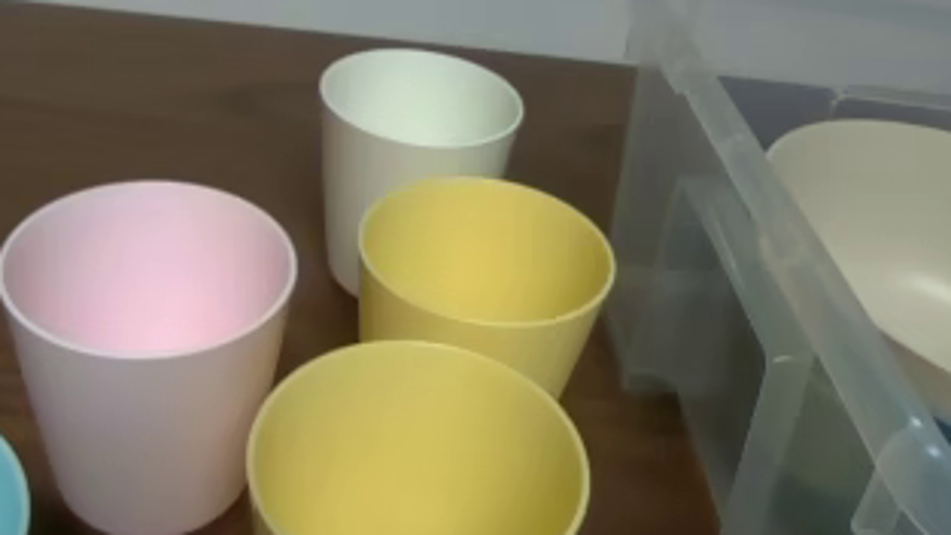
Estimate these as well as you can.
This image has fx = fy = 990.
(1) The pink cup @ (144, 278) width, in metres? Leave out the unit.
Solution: 0.068
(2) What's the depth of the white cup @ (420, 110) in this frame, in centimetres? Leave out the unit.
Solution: 39.0
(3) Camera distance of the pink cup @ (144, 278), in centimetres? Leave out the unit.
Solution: 29.5
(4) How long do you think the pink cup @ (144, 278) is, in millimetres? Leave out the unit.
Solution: 98
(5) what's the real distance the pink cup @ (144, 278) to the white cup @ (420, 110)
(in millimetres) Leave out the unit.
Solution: 138
